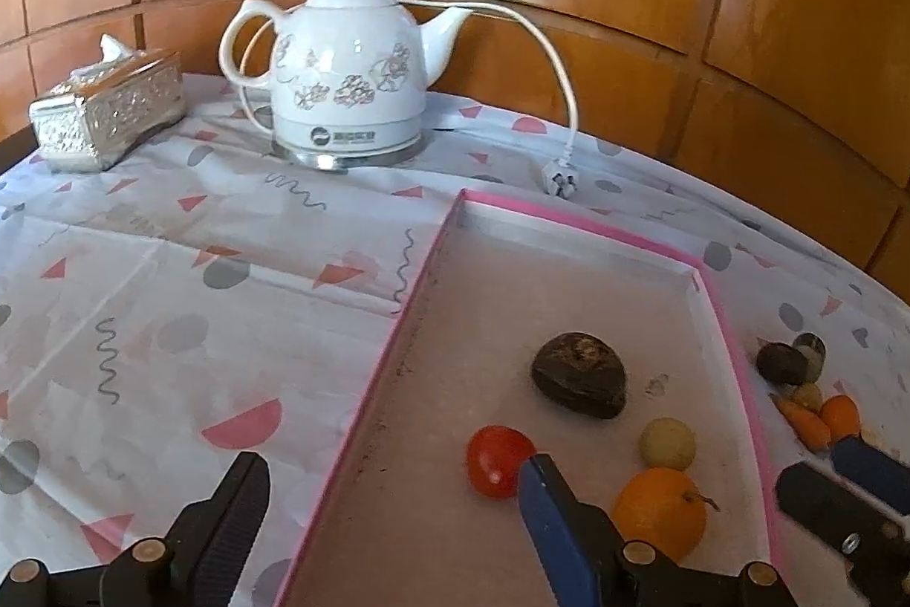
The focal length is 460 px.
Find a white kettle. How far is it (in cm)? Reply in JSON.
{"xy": [351, 71], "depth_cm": 32.2}
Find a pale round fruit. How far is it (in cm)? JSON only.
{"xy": [667, 443], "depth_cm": 17.3}
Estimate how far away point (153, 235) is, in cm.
29.6
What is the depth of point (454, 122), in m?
0.450
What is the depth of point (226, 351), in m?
0.223
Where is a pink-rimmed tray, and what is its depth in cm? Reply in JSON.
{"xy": [574, 224], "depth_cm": 29.1}
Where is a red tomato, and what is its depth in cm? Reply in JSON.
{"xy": [496, 462], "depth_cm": 16.0}
